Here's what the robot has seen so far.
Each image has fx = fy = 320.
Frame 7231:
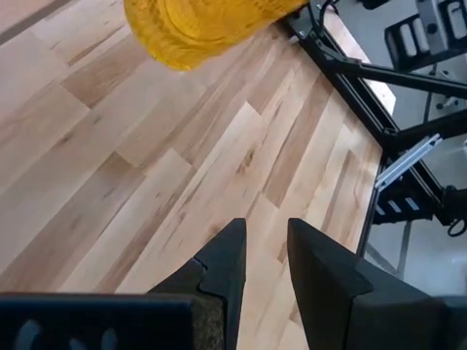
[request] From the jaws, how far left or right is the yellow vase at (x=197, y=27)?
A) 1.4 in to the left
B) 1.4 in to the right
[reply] A)
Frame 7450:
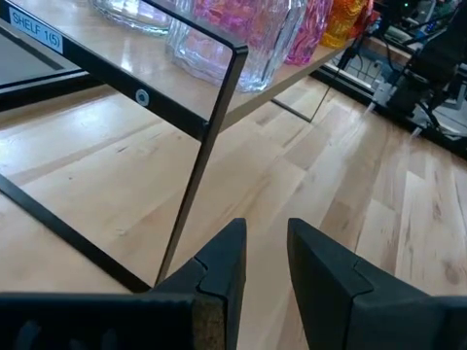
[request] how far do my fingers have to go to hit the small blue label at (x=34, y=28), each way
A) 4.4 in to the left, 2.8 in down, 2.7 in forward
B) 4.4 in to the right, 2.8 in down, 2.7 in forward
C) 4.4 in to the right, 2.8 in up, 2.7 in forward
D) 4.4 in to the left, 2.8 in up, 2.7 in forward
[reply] D)
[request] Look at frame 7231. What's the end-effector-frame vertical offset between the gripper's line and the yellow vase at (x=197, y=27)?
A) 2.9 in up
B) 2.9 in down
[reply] A)
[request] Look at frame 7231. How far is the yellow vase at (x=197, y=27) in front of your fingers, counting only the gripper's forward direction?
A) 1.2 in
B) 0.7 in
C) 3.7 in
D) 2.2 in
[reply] C)
